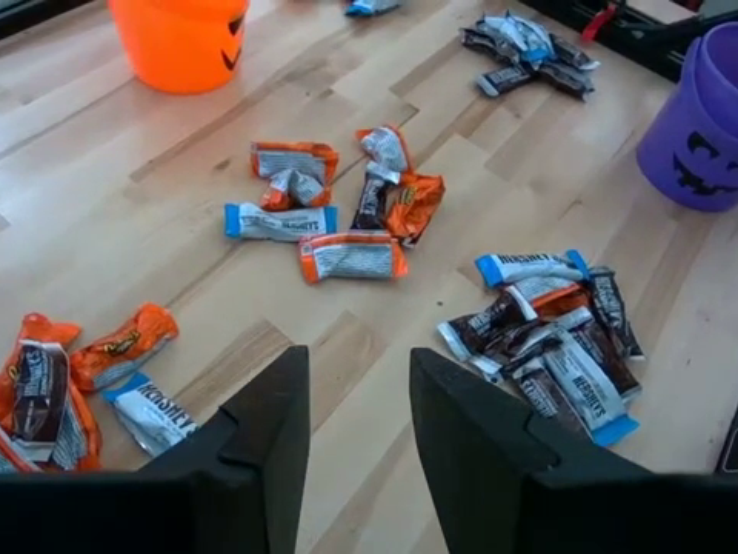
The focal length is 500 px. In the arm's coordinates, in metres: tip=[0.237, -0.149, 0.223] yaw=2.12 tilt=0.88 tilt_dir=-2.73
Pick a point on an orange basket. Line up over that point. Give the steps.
Orange basket: pixel (180, 33)
Spot straight below the gripper: (273, 495)
Offset right in the image ~ -0.099 m
Offset up in the image ~ 0.354 m
Image right, in the arm's axes = (cos(yaw), sin(yaw)) = (cos(2.12), sin(2.12)) = (-0.522, 0.853)
Image up, in the arm's axes = (-sin(yaw), cos(yaw)) = (-0.853, -0.522)
Move = offset right * image right + offset up * image up = -0.099 * (-0.522, 0.853) + 0.354 * (-0.853, -0.522) = (-0.250, -0.269) m
New position = tip + move = (0.237, -0.149) + (-0.250, -0.269) = (-0.013, -0.418) m
Distance to move = sqrt((-0.250)**2 + (-0.269)**2) = 0.367 m
Lined up already (within 0.02 m)? 0.367 >= 0.02, so no
